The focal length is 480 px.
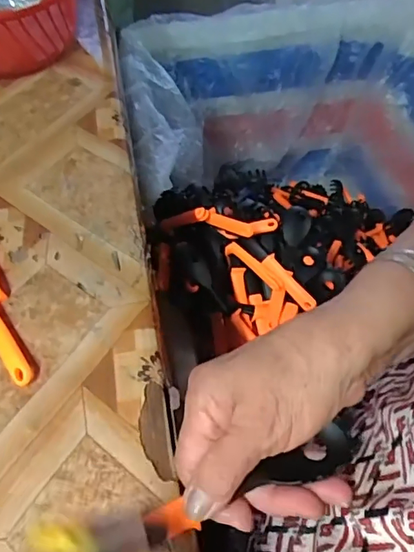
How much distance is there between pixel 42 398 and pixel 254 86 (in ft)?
3.410

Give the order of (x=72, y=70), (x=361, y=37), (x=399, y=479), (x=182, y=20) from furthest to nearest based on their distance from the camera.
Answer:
(x=361, y=37), (x=182, y=20), (x=72, y=70), (x=399, y=479)

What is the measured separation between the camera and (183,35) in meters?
1.042

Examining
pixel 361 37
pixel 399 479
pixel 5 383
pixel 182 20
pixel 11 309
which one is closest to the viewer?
pixel 399 479

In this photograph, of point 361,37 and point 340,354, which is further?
point 361,37

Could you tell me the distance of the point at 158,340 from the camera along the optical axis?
31.3 centimetres

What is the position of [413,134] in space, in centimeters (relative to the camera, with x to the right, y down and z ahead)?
(43.7, -30.1, 106.5)

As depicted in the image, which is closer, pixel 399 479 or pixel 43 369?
pixel 399 479

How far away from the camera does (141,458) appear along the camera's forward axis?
0.877 feet

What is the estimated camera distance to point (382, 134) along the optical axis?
1109 millimetres

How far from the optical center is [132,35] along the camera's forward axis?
3.333ft

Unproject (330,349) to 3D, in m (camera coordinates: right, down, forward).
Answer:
(0.060, 0.036, 0.243)

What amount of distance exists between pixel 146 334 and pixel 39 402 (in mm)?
78

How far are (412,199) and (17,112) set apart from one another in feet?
3.071

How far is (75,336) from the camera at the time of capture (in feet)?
1.013

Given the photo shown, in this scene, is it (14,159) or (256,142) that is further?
(256,142)

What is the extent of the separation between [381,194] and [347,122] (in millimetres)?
232

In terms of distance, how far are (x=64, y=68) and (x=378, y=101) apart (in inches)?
32.18

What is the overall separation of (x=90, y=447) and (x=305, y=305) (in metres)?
0.337

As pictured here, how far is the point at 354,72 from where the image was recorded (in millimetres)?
1195

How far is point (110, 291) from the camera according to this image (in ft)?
1.087

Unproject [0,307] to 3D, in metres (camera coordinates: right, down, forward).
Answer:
(-0.140, 0.022, 0.320)

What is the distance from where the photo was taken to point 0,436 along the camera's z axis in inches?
10.58
